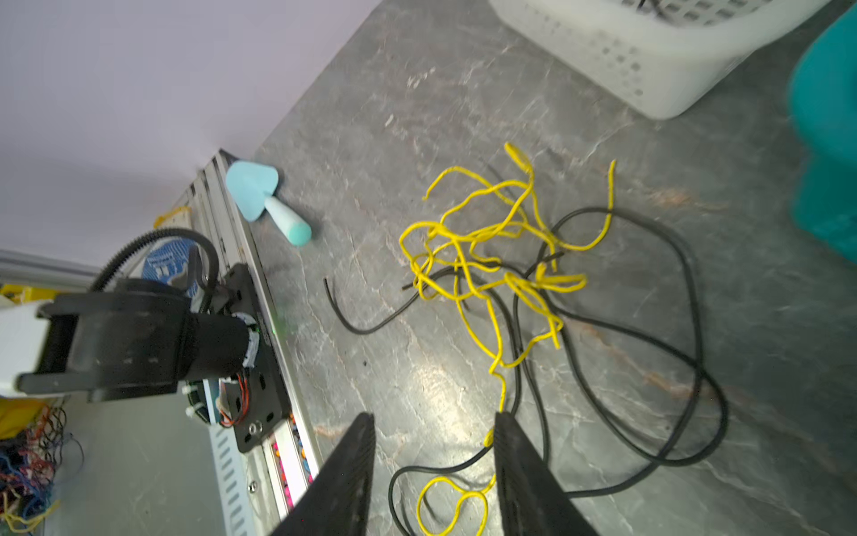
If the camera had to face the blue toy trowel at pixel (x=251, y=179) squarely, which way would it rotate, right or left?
left
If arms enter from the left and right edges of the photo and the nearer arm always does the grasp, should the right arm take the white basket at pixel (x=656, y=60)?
yes
